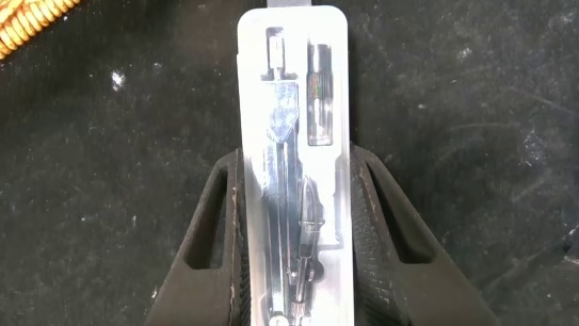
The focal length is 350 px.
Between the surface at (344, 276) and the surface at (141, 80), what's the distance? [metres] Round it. 0.10 metres
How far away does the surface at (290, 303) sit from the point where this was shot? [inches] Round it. 5 inches
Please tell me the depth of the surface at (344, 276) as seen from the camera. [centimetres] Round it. 12 centimetres
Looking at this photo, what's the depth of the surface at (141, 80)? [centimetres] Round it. 12 centimetres
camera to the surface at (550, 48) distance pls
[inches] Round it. 5 inches
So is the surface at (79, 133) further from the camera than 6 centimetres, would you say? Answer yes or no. Yes
